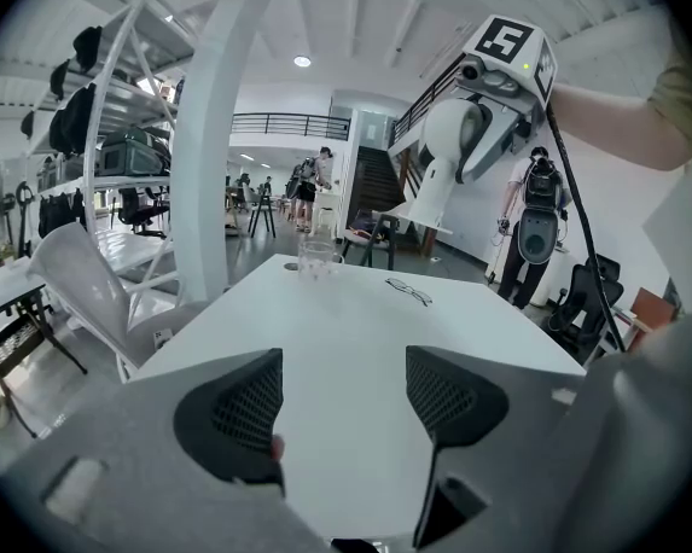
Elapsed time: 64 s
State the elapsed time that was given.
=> The elapsed time given is 64 s.
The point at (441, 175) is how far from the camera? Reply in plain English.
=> Measured from the camera, the point at (441, 175) is 16.5 centimeters away.
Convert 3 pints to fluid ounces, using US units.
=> Three US pints equal 48 US fluid ounces.
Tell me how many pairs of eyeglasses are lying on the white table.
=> There is one pair of eyeglasses on the white table.
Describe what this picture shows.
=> A wide-angle view from a gripper shows a white table with eyeglasses and a clear cup on it, another handheld device above it, and people, chairs, shelves and a staircase in the large room behind.
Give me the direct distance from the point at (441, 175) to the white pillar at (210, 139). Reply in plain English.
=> distance from the point at (441, 175) to the white pillar at (210, 139) is roughly 106.2 centimeters
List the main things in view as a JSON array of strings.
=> ["white table", "eyeglasses", "clear glass cup", "gripper jaws", "handheld device with a black and white marker", "chairs", "white pillar", "shelves", "staircase", "people"]
